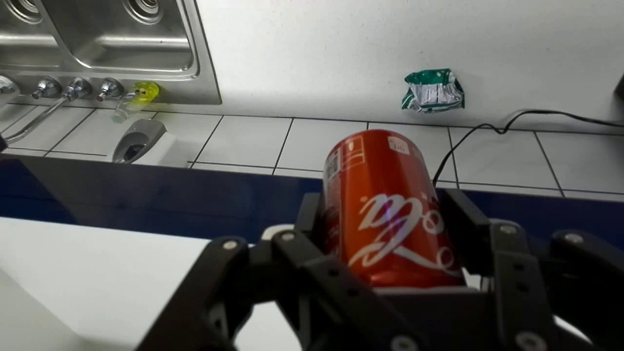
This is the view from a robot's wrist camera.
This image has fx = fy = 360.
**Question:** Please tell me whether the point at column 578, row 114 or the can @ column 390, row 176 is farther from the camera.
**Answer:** the point at column 578, row 114

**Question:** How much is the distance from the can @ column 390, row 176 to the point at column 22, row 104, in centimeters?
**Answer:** 133.3 cm

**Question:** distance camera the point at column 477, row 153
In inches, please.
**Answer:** 33.4 in

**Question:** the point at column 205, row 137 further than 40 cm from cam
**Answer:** yes

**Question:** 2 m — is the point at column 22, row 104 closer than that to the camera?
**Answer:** yes

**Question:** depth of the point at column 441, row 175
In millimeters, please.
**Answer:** 809 mm

